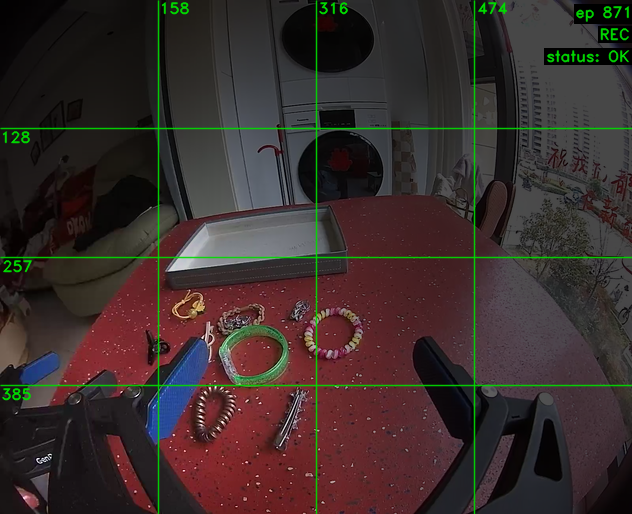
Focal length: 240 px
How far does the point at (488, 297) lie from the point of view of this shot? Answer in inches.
10.7in
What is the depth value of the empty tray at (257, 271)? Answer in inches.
13.8in
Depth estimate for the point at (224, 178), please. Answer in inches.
42.4in
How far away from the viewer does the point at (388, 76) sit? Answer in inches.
43.8in
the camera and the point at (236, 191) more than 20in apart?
Yes
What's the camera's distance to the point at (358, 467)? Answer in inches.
5.5in
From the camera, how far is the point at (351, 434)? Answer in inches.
6.5in
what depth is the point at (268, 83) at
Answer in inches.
41.8in
